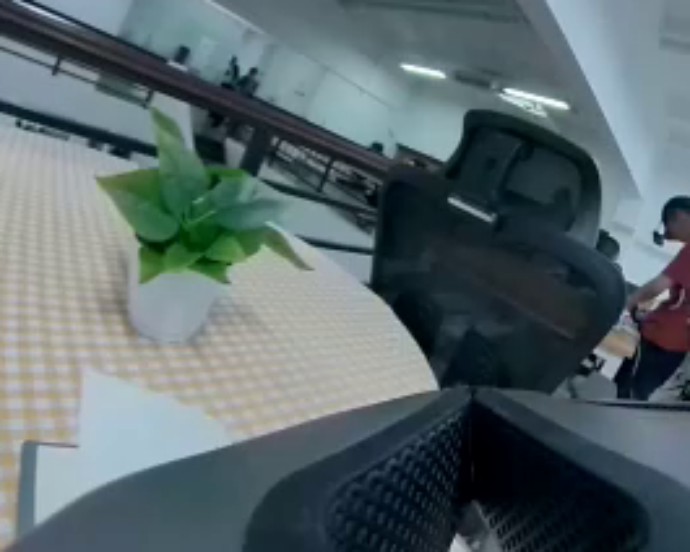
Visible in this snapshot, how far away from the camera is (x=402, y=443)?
0.083 meters

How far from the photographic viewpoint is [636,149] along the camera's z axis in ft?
11.333

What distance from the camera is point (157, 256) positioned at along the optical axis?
14.18 inches

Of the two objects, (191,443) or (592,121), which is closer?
(191,443)

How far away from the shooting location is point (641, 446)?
6.2 centimetres

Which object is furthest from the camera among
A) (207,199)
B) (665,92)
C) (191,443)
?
(665,92)

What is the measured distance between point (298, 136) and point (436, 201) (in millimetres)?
812

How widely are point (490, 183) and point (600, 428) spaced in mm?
530

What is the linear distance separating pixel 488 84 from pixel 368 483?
559.1cm

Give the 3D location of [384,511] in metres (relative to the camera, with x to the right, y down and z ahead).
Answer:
(0.006, 0.048, 0.078)

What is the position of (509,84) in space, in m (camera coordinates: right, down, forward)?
(2.118, -2.566, 4.523)

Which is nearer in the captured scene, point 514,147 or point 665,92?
point 514,147

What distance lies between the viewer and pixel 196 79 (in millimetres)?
1058

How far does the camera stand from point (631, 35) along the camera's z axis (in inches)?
87.82

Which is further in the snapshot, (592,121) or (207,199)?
(592,121)

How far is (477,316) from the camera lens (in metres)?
0.669

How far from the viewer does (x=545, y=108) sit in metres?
4.315

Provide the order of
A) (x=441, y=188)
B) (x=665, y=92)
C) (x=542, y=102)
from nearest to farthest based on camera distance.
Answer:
(x=441, y=188) < (x=665, y=92) < (x=542, y=102)

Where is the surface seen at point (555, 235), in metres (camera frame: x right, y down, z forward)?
(0.300, -0.051, 0.509)

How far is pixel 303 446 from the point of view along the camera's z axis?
0.084 metres

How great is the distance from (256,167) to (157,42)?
523.7cm

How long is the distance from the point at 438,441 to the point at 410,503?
16mm

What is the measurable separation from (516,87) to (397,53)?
1.933 meters
